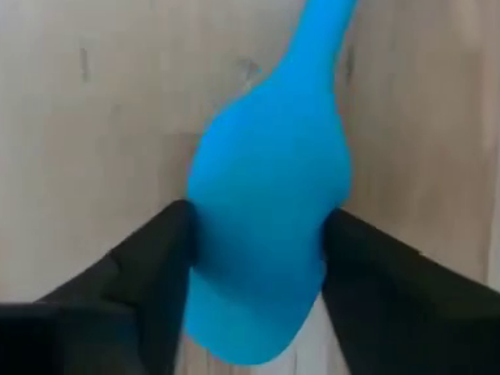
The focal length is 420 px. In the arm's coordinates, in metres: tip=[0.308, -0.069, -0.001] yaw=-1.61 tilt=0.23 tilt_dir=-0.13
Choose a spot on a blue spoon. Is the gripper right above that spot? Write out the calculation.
Blue spoon: pixel (271, 164)
Spot straight below the gripper: (252, 218)
Gap right in the image ≈ 0.002 m
Gap up in the image ≈ 0.016 m
Image right, in the arm's axes = (cos(yaw), sin(yaw)) = (cos(-1.61), sin(-1.61)) = (-0.039, -0.999)
Image up, in the arm's axes = (-sin(yaw), cos(yaw)) = (0.999, -0.039)
Move = gap right × image right + gap up × image up = 0.002 × (-0.039, -0.999) + 0.016 × (0.999, -0.039) = (0.016, -0.003) m
New position = tip + move = (0.308, -0.069) + (0.016, -0.003) = (0.324, -0.072) m
Distance to move = √(0.016² + (-0.003)²) = 0.016 m
Lined up (within 0.02 m)? 0.016 < 0.02, so yes
